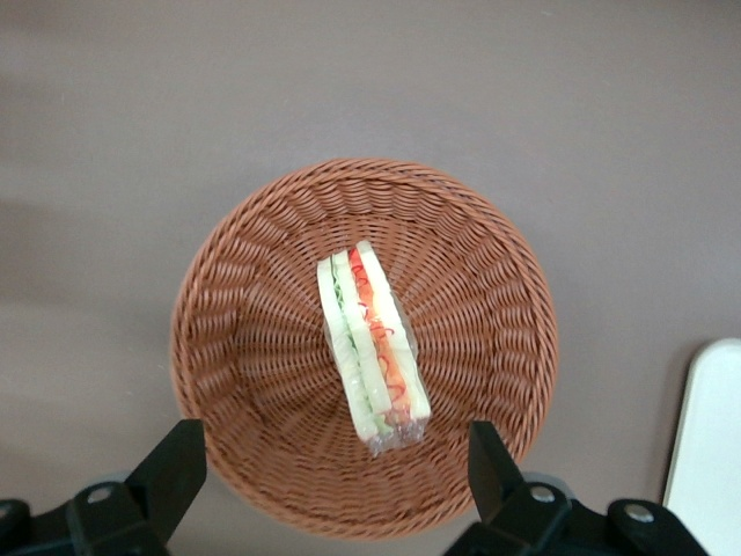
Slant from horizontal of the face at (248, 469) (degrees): 55
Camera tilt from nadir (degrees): 3
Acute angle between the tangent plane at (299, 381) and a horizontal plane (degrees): 2
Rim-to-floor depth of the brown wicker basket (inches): 2
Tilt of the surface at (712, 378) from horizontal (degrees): 6
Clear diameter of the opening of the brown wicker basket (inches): 11
